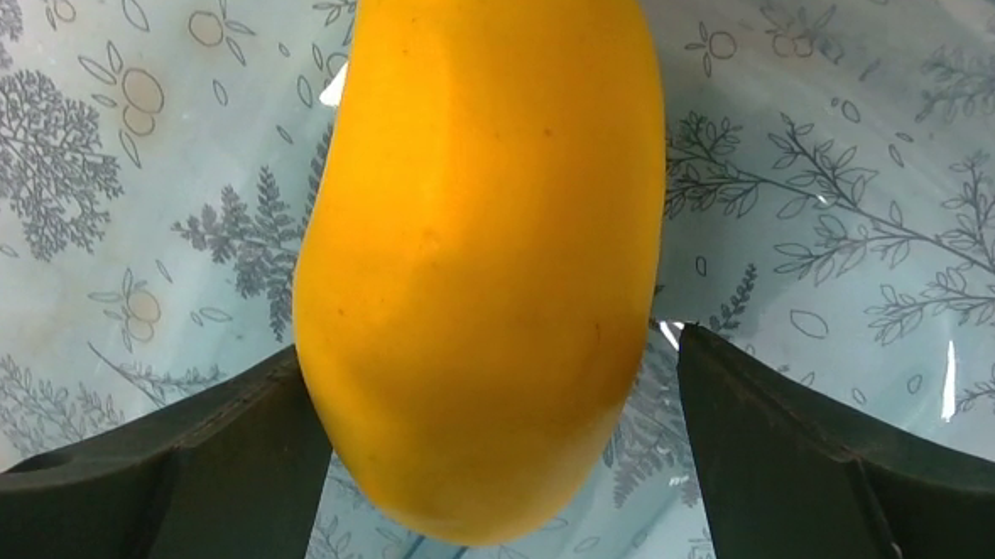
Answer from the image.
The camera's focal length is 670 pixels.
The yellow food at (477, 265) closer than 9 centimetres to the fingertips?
Yes.

